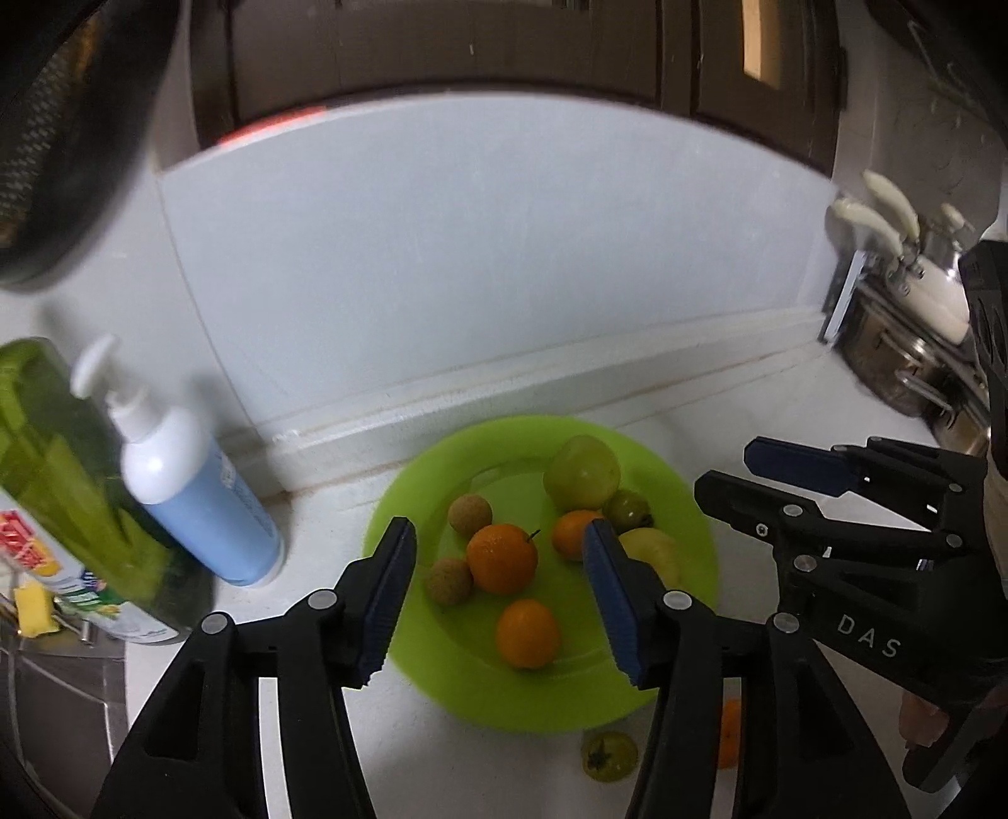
The largest is at a depth of twenty centimetres.
The camera sees the white-and-blue pump bottle at a depth of fourteen centimetres.
Of the pair the big green apple and the lime green plate, the one farther out is the big green apple.
The estimated width of the largest is four centimetres.
The straight-line distance between the lime green plate near (441,687) and the largest near (503,558) is eight centimetres.
Straight-line distance, the big green apple near (581,473) to the white-and-blue pump bottle near (189,498): twenty-two centimetres.
